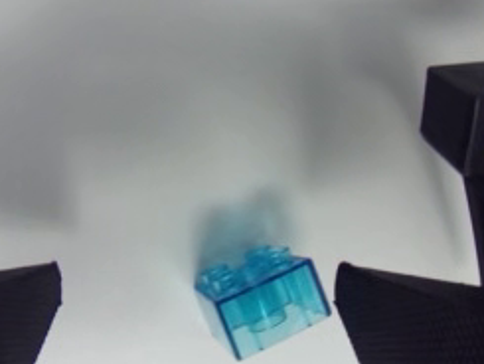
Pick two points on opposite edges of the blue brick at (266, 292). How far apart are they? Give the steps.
Real size ≈ 3.4 cm
Opposite edges: (209, 320), (314, 270)
Apparent size = sqrt((314 - 209)^2 + (320 - 270)^2) = 116 px
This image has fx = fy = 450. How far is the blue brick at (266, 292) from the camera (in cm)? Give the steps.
Distance = focal length * real size / apparent size = 450 * 3.4 / 116 = 13.2 cm
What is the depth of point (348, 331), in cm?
9.4
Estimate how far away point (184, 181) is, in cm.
15.2
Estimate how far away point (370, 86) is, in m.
0.172
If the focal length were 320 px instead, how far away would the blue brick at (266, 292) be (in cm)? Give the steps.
Distance = focal length * real size / apparent size = 320 * 3.4 / 116 = 9.4 cm
